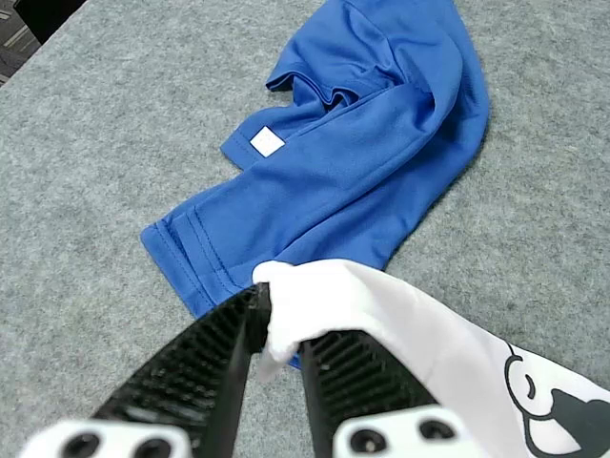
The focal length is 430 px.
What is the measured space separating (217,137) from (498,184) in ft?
0.639

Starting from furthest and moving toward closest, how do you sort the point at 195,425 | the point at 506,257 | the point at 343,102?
1. the point at 343,102
2. the point at 506,257
3. the point at 195,425

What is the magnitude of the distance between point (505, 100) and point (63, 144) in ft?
1.101

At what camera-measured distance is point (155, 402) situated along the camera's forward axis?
8.5 centimetres

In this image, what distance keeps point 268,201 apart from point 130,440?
208 mm

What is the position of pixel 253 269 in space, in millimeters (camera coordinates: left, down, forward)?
(24, 28, 263)

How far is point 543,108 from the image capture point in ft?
0.907

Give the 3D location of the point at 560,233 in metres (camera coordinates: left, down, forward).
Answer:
(-0.150, 0.005, 0.244)

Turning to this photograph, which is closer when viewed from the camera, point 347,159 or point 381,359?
point 381,359

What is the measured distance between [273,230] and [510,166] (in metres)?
0.151

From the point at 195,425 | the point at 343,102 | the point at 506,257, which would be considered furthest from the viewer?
the point at 343,102

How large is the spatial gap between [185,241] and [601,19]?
0.318 m

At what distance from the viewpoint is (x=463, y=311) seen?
0.238 metres

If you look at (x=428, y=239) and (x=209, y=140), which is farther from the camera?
(x=209, y=140)

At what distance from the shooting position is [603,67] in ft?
0.913

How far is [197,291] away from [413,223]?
0.450ft

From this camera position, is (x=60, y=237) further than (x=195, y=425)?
Yes

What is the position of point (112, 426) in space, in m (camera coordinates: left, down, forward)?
(0.031, 0.035, 0.075)

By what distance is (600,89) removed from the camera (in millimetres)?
272

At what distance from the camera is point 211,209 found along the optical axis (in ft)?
0.921

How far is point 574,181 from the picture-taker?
254mm

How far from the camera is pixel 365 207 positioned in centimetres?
26.1

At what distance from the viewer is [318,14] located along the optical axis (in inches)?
13.30
